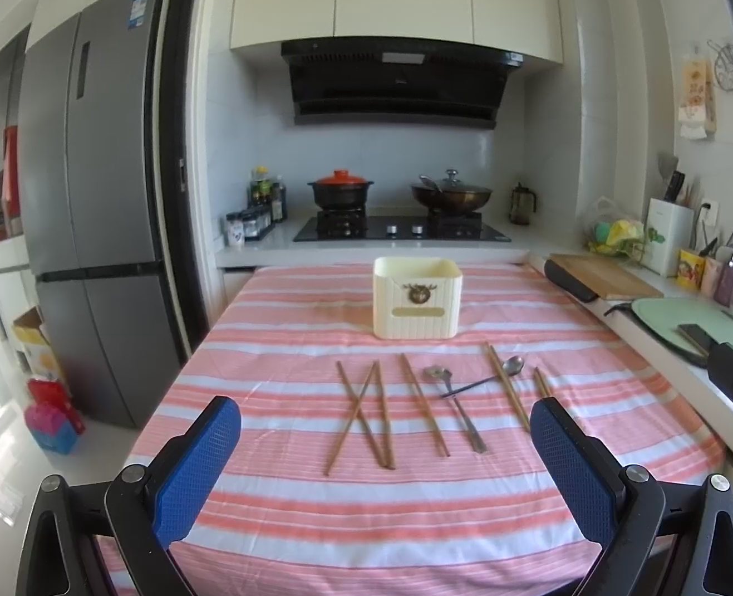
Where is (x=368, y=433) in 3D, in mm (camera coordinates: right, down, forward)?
(2, 173, 419)

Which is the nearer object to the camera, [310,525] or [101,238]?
[310,525]

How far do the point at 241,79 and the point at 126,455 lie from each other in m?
1.639

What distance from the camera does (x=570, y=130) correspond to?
1.009 meters

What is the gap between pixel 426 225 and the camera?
1294 millimetres

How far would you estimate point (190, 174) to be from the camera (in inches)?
33.67

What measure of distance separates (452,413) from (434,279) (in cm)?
23.8

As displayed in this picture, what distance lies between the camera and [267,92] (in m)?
1.320

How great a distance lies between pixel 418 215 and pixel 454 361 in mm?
1048

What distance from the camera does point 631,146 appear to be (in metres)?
0.876

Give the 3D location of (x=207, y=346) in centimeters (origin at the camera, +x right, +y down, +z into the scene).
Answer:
(-30.6, 9.2, 60.7)

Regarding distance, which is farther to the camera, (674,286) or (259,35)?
(259,35)

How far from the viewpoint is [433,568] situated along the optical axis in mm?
240

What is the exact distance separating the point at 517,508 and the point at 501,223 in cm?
135.2

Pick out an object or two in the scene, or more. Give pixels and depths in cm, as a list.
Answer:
- cream utensil holder (417, 298): 60.2 cm
- pink-striped tablecloth (331, 533): 27.9 cm

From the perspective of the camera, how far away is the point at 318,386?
1.670ft

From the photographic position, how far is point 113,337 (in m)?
1.073

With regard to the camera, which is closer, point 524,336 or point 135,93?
point 524,336
